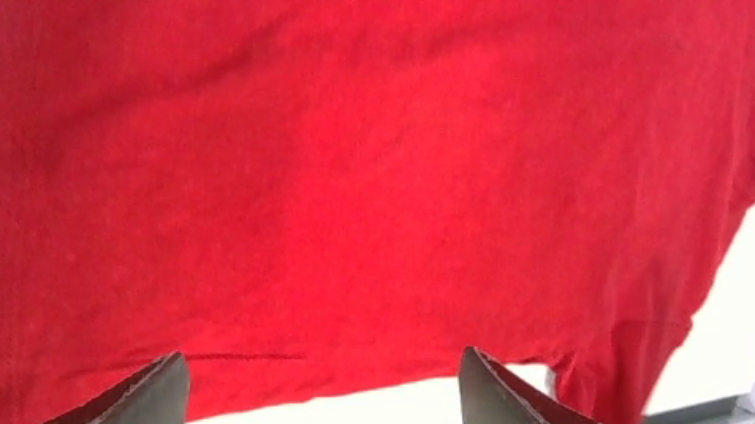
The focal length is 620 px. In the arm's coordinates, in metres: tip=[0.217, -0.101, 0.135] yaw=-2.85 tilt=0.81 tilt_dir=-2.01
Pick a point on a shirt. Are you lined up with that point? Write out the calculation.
Shirt: at (349, 141)
Spot straight below the gripper: (140, 253)
Gap right in the picture ≈ 0.102 m
Gap up in the picture ≈ 0.038 m
Picture right, in the arm's axes = (cos(yaw), sin(yaw)) = (cos(-2.85), sin(-2.85)) = (-0.958, -0.287)
Picture up, in the arm's axes = (-sin(yaw), cos(yaw)) = (0.287, -0.958)
Move = gap right · picture right + gap up · picture up = 0.102 · (-0.958, -0.287) + 0.038 · (0.287, -0.958) = (-0.087, -0.066) m
Target = tip + move = (0.217, -0.101) + (-0.087, -0.066) = (0.130, -0.167) m
Distance to move = √((-0.087)² + (-0.066)²) = 0.109 m
Lined up (within 0.02 m)? 0.109 ≥ 0.02, so no
